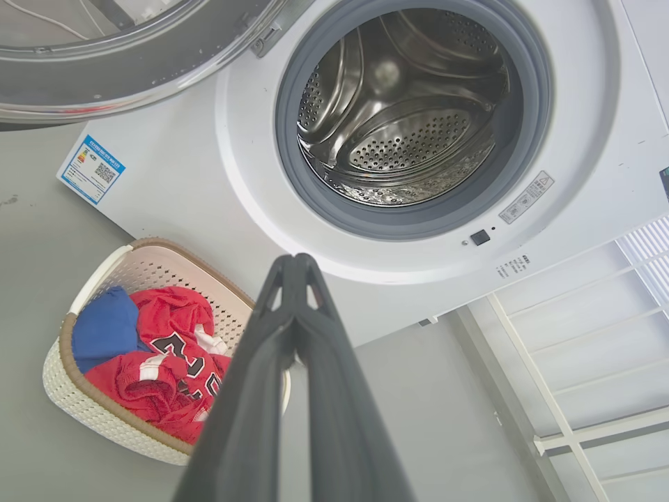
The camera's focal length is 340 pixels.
Point (533, 452) from point (449, 249), distance in feet? Tell me briefly.
Straight line: 5.0 ft.
Depth to point (580, 400), please. [feet] Answer in a sentence.
It's 5.0 ft away.
Is point (482, 457) nearer to the camera than point (533, 452), or the other way round? Answer in a sentence.
I'd say point (482, 457).
In three-dimensional space, how far apart are point (616, 482) and point (629, 191) in feet? Tell me briefly.
Just about 5.2 ft.
Determine whether point (616, 482) or point (629, 191) is closer to the camera. Answer in a sentence.
I'd say point (629, 191).
From the camera's point of view, is point (190, 392) or point (449, 249) farther away? Answer in a sentence.
It would be point (449, 249).
Estimate the distance that separates point (482, 457) and point (580, 400). [feet] Answer in a sentence.
It comes to 1.8 ft.
